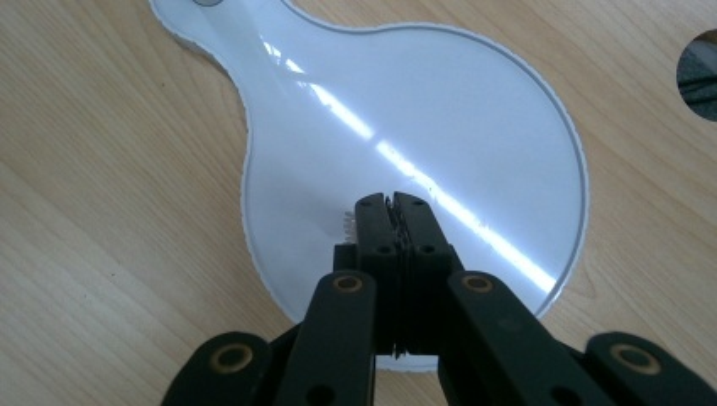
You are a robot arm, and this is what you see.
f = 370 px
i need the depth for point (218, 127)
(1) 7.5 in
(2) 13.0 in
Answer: 1
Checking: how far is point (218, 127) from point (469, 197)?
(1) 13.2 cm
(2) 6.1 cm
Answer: 1
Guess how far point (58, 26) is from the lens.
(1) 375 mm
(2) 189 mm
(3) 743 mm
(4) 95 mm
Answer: 2
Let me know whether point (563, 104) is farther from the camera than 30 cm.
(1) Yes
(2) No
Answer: 2
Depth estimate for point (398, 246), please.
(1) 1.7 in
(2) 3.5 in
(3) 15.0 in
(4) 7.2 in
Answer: 2
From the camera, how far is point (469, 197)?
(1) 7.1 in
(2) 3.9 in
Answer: 1
